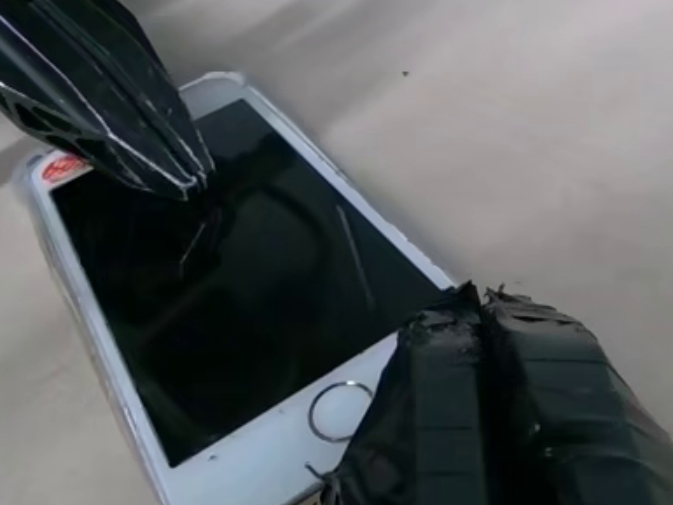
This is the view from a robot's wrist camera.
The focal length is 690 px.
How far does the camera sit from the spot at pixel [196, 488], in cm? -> about 10.3 centimeters
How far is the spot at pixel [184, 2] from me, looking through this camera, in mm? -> about 214 millimeters
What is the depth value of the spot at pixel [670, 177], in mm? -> about 130 millimeters
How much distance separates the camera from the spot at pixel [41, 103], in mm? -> about 133 millimeters
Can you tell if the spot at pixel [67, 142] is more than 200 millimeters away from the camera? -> no
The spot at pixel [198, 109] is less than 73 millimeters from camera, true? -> no
